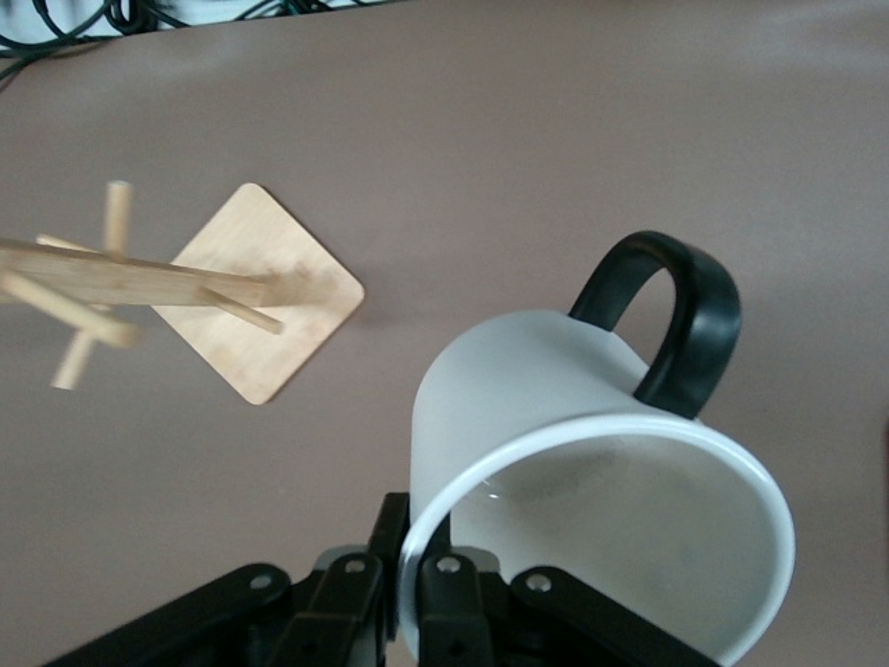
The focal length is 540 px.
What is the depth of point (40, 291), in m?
0.219
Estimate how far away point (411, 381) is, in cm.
52.9
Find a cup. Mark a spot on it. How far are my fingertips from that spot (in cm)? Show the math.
Where the fingertips would meet: pixel (415, 543), depth ≈ 16.4 cm
Cup: pixel (591, 496), depth ≈ 20.9 cm
Forward = object depth - fingertip depth = 20.9 - 16.4 = 4.5 cm
Right of the fingertips ≈ 6.6 cm
Down from the fingertips ≈ -0.1 cm
Distance = √(forward² + right² + down²) = √(4.5² + 6.6² + (-0.1)²) = 8.0 cm
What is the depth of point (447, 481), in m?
0.122
